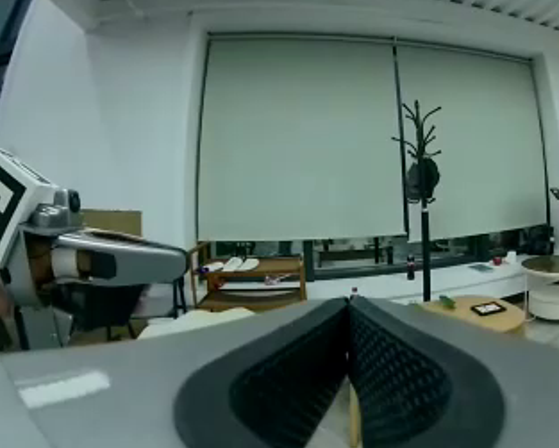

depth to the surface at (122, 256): 0.2m
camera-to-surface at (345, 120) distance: 2.1m
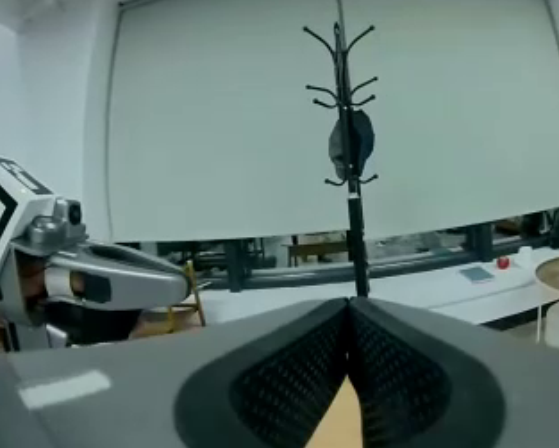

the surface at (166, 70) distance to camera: 1.7m
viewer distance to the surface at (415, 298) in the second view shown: 1.4m
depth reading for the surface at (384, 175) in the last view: 1.5m
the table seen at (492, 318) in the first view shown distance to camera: 1.0m
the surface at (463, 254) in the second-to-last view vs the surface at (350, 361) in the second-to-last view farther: the surface at (463, 254) in the second-to-last view
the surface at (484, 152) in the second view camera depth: 1.3m
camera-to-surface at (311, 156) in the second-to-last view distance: 2.1m
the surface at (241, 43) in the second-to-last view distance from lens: 2.1m
